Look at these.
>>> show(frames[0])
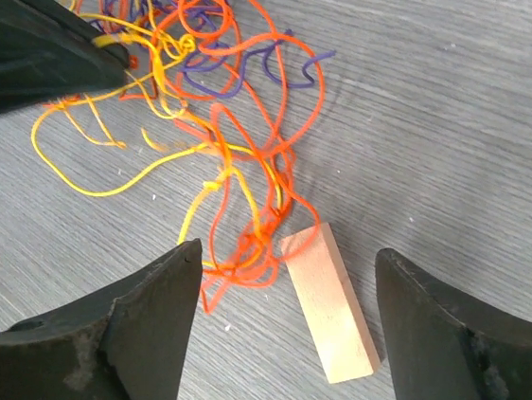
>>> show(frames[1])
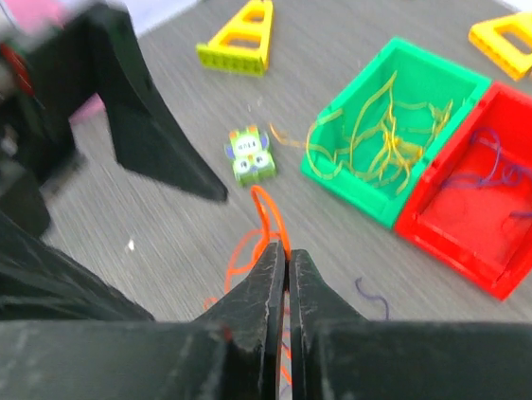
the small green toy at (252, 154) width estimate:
0.05 m
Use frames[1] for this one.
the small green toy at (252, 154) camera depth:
0.49 m
